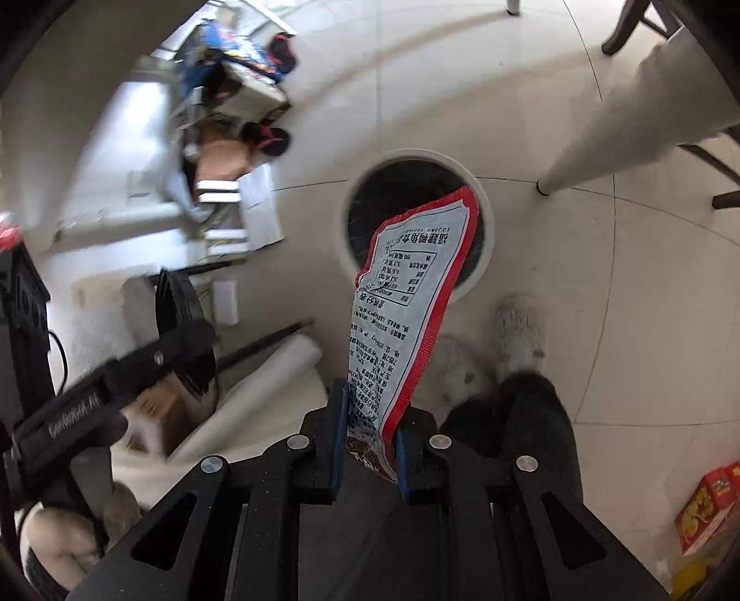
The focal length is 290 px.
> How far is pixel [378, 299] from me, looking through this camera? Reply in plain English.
Judging by eye, pixel [378, 299] is 0.111 m from the camera.
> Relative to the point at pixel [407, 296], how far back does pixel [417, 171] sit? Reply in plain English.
The extra depth of pixel [417, 171] over the point at pixel [407, 296] is 0.335 m.
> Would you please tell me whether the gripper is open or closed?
The gripper is closed on the item it is holding.
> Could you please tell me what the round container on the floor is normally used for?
Holding rubbish.
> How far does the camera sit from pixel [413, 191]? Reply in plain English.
Pixel [413, 191] has a depth from the camera of 0.500 m.
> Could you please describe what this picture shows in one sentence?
A black gripper holds a red-edged packet with printed text above a round bin on a pale tiled floor, with a person's legs and assorted clutter nearby.
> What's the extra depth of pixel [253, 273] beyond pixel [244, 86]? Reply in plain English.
Behind pixel [244, 86], at a greater camera distance, sits pixel [253, 273], by 0.389 m.
